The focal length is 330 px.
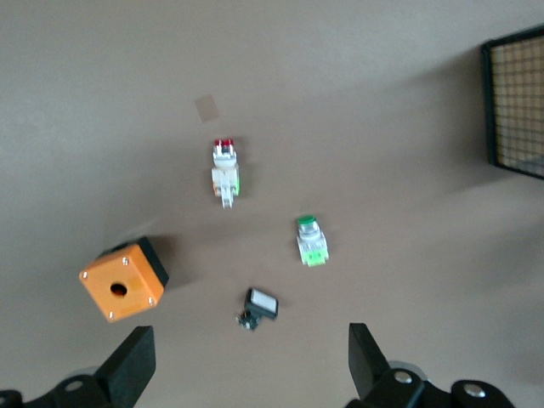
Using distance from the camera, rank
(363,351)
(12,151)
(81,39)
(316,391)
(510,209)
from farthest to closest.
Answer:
(316,391) → (510,209) → (12,151) → (81,39) → (363,351)

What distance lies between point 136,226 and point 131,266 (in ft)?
0.227

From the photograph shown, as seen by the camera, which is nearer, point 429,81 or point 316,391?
point 429,81

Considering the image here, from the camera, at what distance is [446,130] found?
0.428 meters

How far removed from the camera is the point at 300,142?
42.5 centimetres

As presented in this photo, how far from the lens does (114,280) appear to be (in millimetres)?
407

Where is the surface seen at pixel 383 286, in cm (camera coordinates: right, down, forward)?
(16.6, 11.9, 49.9)

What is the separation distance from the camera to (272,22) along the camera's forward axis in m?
0.379

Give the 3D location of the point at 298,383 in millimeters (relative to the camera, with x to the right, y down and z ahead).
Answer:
(41, 298, 555)

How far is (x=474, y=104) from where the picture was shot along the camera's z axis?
41.9cm

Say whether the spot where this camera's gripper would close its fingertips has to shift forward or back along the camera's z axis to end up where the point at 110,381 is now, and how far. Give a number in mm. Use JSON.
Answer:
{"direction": "back", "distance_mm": 52}

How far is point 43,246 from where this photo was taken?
0.455m

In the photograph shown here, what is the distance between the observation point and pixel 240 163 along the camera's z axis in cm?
43.1

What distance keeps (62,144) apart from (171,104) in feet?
0.487

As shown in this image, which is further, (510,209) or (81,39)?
(510,209)

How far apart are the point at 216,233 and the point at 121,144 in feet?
0.550

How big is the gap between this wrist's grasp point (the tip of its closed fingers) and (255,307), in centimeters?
31.0

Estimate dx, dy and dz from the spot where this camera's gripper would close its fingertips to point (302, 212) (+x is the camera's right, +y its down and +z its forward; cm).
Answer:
(4.8, -5.5, 29.2)

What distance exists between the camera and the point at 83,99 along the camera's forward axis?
39.6 cm

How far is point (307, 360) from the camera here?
1.770 ft

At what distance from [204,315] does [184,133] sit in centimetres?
27.3

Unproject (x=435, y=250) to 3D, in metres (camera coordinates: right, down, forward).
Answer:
(0.238, 0.063, 0.484)

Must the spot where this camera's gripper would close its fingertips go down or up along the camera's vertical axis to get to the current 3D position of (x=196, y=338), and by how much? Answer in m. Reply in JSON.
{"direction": "down", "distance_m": 0.144}

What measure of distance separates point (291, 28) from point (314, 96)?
0.266 feet

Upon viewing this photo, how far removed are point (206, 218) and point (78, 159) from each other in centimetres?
17.9

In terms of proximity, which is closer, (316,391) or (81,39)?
(81,39)

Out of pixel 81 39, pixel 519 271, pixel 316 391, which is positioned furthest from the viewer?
pixel 316 391
